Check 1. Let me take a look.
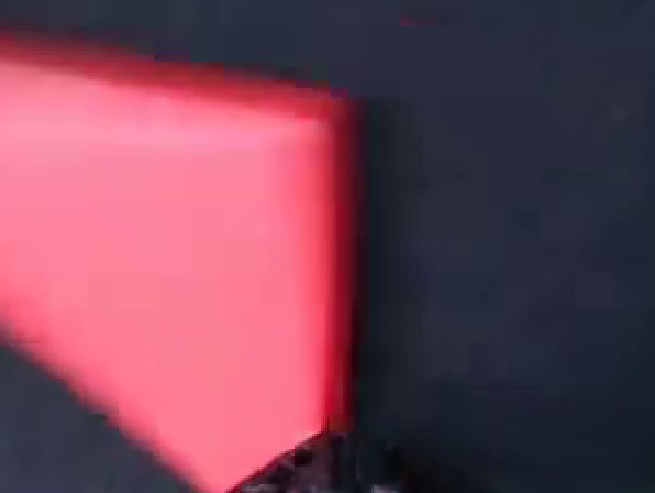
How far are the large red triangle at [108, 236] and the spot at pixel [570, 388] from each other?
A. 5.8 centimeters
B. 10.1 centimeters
A. 5.8 centimeters
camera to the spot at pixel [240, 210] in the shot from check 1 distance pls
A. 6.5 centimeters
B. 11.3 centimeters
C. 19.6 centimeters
B. 11.3 centimeters
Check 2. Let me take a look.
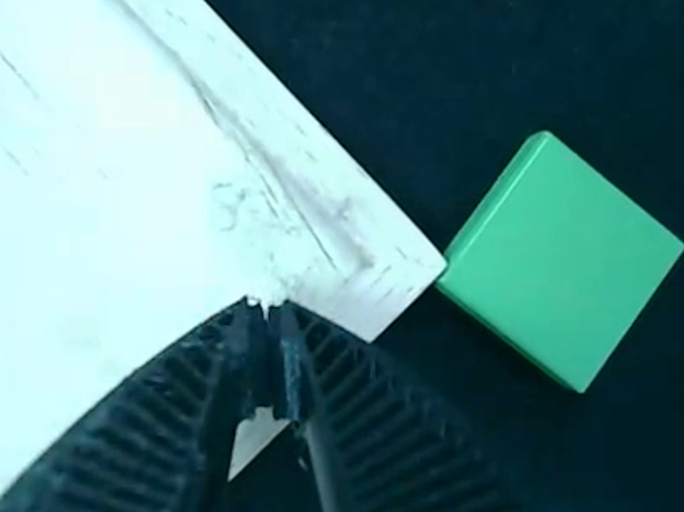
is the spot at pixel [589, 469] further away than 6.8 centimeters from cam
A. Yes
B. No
A. Yes
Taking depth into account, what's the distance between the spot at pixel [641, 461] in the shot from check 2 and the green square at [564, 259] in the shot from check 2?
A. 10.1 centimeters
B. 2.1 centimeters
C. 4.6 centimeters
C. 4.6 centimeters
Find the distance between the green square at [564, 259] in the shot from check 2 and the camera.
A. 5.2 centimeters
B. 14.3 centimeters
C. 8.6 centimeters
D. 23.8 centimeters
B. 14.3 centimeters
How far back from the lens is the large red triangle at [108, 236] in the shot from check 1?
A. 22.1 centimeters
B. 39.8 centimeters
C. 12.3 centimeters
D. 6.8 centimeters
C. 12.3 centimeters
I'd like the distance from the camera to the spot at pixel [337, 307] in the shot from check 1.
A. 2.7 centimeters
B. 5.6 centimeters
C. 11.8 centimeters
C. 11.8 centimeters
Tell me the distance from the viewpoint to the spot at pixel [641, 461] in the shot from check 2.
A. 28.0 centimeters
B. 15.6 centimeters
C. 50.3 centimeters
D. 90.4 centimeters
B. 15.6 centimeters
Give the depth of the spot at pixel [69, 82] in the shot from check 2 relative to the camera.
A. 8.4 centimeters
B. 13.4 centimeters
B. 13.4 centimeters
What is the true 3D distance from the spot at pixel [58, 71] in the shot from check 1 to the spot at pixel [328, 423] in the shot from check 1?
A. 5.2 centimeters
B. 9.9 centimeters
A. 5.2 centimeters
